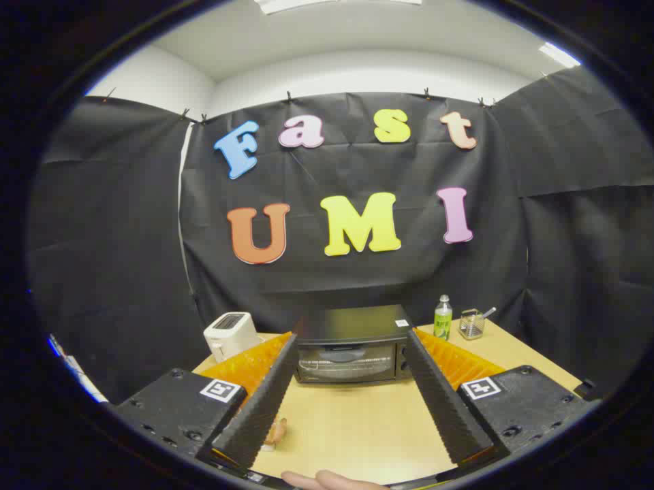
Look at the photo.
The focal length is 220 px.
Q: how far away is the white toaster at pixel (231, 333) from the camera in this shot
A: 0.580 m
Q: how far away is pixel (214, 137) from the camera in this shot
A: 1.075 m
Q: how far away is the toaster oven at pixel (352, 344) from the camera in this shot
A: 0.447 m
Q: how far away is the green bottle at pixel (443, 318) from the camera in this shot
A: 0.608 m
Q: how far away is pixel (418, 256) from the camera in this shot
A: 0.932 m
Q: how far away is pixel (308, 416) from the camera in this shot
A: 0.365 m
